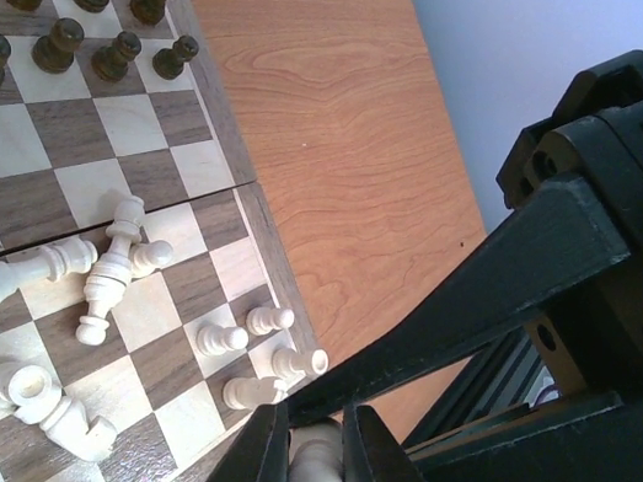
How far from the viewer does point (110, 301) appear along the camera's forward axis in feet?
0.66

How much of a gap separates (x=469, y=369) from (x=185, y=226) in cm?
36.0

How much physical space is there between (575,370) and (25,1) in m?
0.25

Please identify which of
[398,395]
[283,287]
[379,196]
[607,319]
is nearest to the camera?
[607,319]

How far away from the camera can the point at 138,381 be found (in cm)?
21.5

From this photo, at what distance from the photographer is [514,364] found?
22.63 inches

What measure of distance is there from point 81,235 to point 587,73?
196 millimetres

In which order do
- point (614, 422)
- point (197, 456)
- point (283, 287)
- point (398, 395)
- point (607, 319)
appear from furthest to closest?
point (398, 395), point (283, 287), point (197, 456), point (607, 319), point (614, 422)

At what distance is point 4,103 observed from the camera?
198 mm

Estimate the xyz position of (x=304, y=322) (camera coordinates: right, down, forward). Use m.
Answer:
(-0.011, 0.051, 0.299)

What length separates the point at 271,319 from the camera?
0.840ft

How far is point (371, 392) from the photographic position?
9.7 cm

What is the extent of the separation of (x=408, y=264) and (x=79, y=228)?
0.30 m

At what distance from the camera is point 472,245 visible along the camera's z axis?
55.6cm

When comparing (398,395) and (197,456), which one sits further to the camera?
(398,395)

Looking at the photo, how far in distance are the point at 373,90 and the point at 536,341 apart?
14.41 inches

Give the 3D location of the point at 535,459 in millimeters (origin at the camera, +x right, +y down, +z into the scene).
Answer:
(37, 38, 82)

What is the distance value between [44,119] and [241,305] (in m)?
0.13

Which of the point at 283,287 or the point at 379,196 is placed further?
the point at 379,196

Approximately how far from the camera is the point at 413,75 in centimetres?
53.0

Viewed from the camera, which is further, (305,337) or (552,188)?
(305,337)

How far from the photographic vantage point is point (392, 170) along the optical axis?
0.46 m

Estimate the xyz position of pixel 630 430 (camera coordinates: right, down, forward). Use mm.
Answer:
(51, 31, 78)
